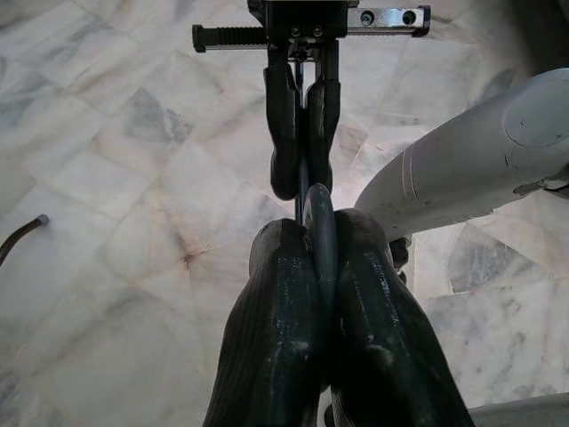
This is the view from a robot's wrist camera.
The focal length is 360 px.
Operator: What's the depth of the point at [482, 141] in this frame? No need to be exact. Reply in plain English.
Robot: The point at [482, 141] sits about 280 mm away.
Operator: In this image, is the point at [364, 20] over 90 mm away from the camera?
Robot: Yep.
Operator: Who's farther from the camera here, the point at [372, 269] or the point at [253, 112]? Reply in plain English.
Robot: The point at [253, 112], by depth.
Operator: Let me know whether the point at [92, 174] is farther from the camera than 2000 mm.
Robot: Nope.
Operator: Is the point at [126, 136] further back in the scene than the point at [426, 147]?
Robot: Yep.
